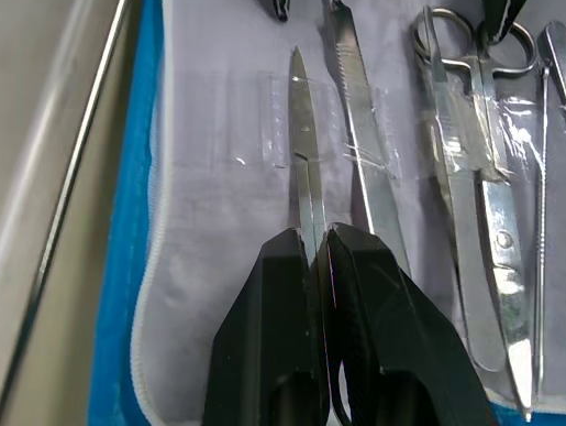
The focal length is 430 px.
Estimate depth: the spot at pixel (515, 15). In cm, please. The range from the camera to the spot at pixel (515, 15) is 14.2 cm.
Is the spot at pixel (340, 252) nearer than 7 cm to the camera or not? no
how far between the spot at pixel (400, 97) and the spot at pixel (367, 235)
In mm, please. The real-world distance between the spot at pixel (400, 97) and the spot at pixel (367, 235) is approximately 71 mm.
